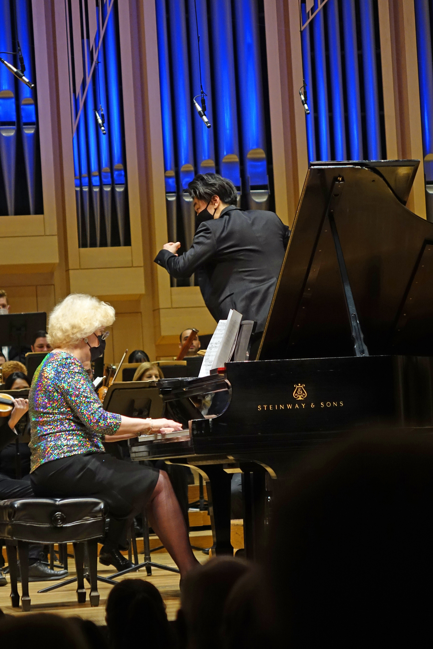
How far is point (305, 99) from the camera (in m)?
17.98
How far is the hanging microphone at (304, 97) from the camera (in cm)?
1800.0
